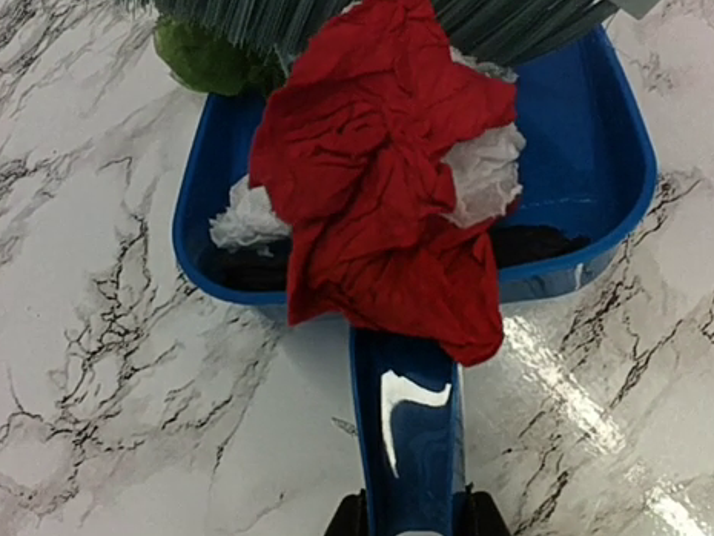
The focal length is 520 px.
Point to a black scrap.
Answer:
[535,243]

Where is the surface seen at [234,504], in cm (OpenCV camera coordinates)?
(-4.1, 7.6, 15.4)

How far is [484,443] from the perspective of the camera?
14.1 centimetres

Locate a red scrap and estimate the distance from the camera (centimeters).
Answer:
[373, 177], 8.4 centimeters

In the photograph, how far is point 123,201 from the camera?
0.179m

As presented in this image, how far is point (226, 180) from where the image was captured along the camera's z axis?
0.458ft

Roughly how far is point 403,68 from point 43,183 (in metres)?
0.176

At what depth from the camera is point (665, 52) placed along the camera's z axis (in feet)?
0.480

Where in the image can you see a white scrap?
(489,169)

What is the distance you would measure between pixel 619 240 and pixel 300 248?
5.8cm

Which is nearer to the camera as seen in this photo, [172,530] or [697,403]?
[697,403]

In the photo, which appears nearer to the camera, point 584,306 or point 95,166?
point 584,306

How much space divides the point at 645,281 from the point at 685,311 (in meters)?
0.016

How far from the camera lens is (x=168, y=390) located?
16.4 centimetres

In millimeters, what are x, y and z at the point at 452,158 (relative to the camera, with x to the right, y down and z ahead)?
(17, -20, 92)

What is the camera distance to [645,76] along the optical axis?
147mm

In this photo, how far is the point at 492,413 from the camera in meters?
0.142

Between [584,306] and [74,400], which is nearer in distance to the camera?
[584,306]

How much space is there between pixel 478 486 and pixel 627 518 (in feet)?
0.157

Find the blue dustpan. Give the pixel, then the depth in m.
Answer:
(588, 162), 0.120 m

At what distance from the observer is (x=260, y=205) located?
116 millimetres
